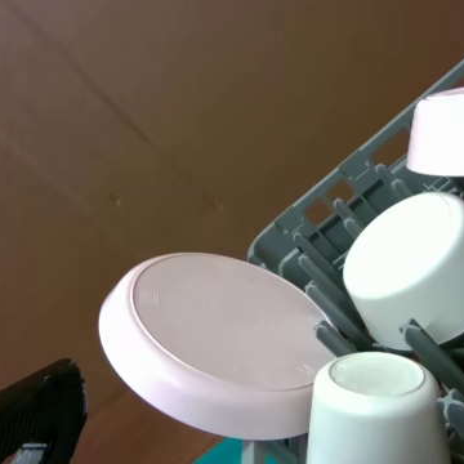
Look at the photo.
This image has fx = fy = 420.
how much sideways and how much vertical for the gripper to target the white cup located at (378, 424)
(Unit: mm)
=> right 39, down 71
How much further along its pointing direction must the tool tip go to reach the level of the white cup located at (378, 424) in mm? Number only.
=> 49
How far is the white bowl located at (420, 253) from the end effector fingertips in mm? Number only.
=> 184
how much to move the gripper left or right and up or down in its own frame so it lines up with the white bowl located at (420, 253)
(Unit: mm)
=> right 84, down 48
